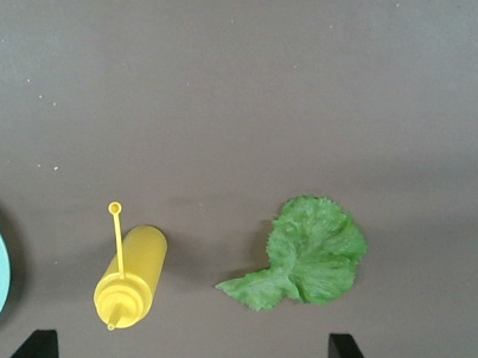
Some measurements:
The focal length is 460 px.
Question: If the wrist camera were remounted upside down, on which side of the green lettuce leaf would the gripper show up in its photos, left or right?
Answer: right

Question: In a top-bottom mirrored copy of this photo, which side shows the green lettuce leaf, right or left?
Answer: right

